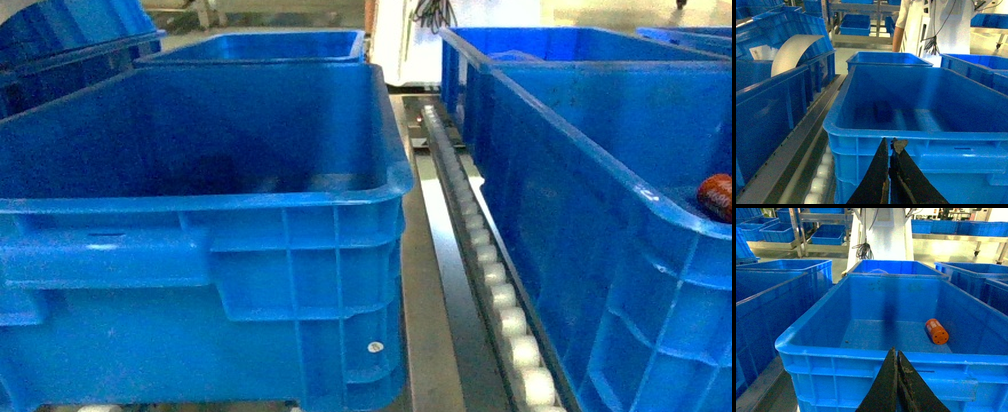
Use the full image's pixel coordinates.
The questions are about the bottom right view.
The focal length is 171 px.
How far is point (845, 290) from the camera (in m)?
0.499
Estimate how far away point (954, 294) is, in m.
0.456
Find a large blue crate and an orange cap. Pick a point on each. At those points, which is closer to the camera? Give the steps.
Large blue crate: pixel (863, 355), depth ≈ 16.6 cm
Orange cap: pixel (936, 331), depth ≈ 47.1 cm
Depths: 16.6 < 47.1
Closer to the camera: large blue crate
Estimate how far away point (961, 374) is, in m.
0.171
